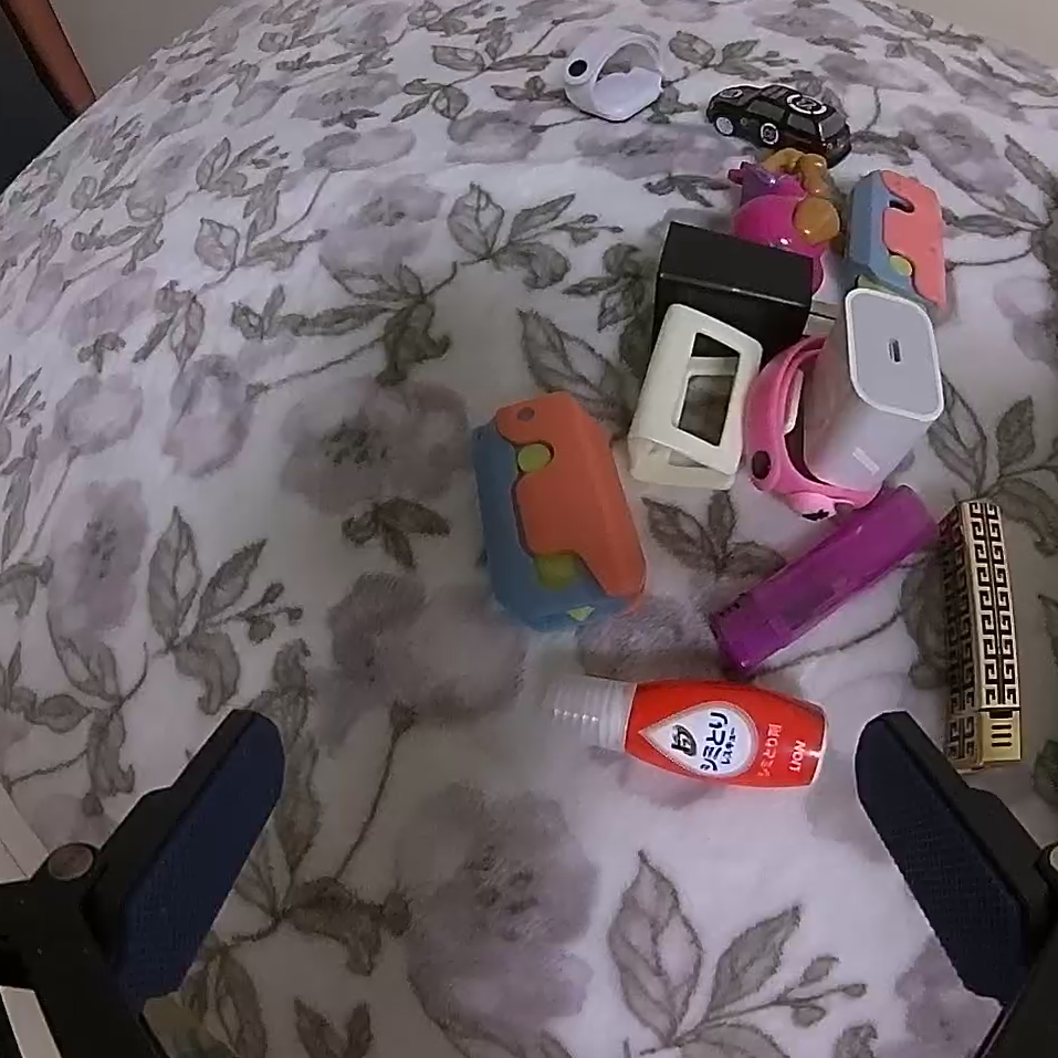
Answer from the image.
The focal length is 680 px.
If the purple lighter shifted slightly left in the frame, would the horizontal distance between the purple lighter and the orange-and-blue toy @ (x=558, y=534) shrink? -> yes
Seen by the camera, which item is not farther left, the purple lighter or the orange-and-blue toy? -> the purple lighter
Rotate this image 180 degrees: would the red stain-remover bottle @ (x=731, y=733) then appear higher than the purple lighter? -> yes
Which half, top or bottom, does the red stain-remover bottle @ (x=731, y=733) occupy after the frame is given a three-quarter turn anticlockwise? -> bottom
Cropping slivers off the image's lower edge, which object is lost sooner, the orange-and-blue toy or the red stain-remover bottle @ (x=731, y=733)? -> the red stain-remover bottle
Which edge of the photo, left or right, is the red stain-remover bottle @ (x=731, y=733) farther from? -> left
